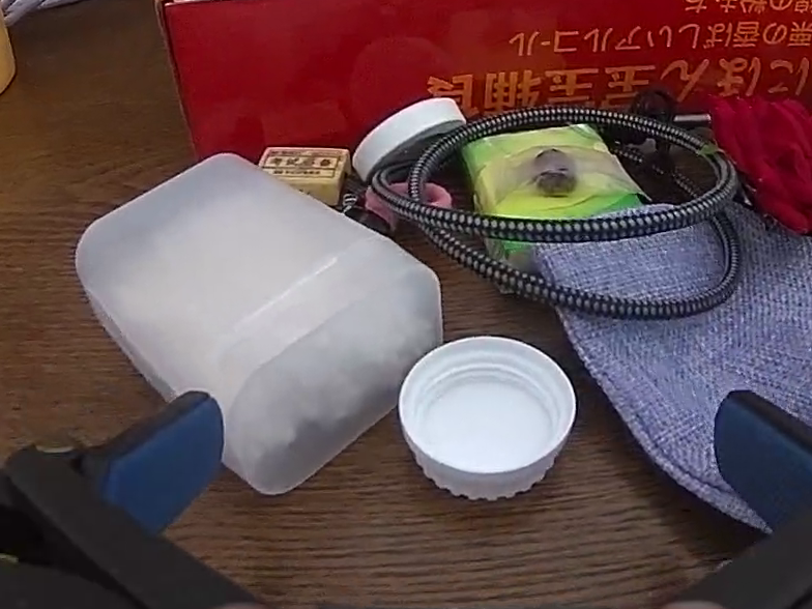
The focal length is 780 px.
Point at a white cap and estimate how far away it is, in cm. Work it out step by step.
Position in the image: (486, 416)
Edge pixels: (407, 371), (557, 458)
Size in pixels = √((557 - 407)² + (458 - 371)²) = 173 px
Actual size ≈ 4.2 cm
Distance = focal length · actual size / size in pixels = 780 · 4.2 / 173 = 18.9 cm
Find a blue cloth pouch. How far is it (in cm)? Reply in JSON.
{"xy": [807, 334], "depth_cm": 18.9}
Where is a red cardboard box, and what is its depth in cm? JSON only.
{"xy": [558, 64], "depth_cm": 27.4}
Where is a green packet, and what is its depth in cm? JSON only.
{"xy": [548, 178], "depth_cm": 24.2}
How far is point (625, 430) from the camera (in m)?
0.193
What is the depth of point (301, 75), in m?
0.266
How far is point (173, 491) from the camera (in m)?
0.113
